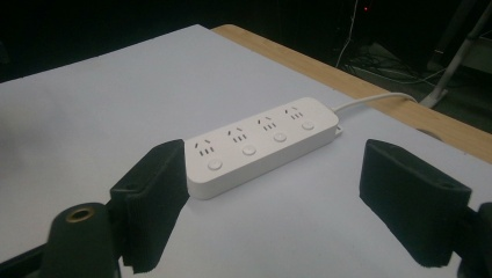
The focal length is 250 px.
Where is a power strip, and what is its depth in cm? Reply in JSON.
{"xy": [238, 152], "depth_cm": 27.8}
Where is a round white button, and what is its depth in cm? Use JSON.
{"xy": [214, 163], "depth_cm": 26.6}
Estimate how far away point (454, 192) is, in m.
0.065
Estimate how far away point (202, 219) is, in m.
0.256
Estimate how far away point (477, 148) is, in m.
0.339
